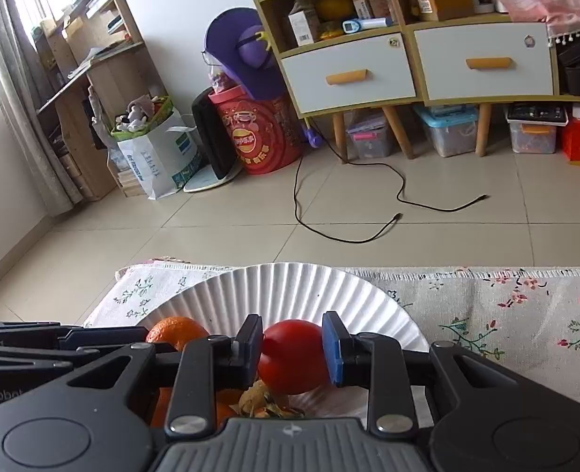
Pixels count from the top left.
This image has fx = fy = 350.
Question: camera to the surface at column 414, row 54 distance pls
Tell me briefly.
Answer: Around 29.5 inches.

Question: Hey, which is nearer the camera, the surface at column 408, row 323 or the surface at column 222, row 14? Tell me briefly.
Answer: Looks like the surface at column 408, row 323.

Question: What's the z-distance of the surface at column 543, row 326 from the camera? Tell me briefly.
Answer: 6.0 inches from the camera.

Question: hey which is further back, the surface at column 333, row 247 or the surface at column 125, row 394
Tell me briefly.
Answer: The surface at column 333, row 247 is the more distant one.

Question: Depth estimate for the surface at column 103, row 125, please. Tell me briefly.
Answer: Roughly 52.9 inches from the viewpoint.

